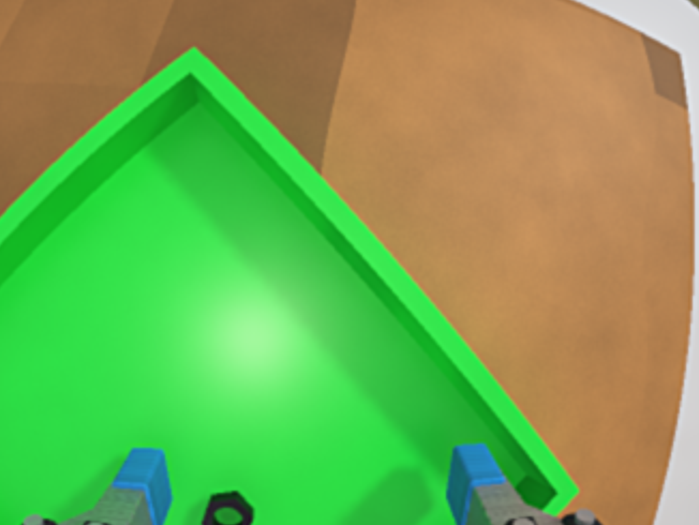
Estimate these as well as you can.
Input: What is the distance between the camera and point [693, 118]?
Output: Estimated at 0.173 meters.
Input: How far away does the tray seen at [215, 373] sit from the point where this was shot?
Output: The depth is 0.125 meters.
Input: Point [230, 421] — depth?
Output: The depth is 0.125 meters.
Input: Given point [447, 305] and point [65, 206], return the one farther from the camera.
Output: Point [447, 305] is further.
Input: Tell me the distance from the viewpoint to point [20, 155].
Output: I'd estimate 0.125 meters.
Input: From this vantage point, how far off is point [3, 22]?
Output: Point [3, 22] sits about 0.128 meters away.
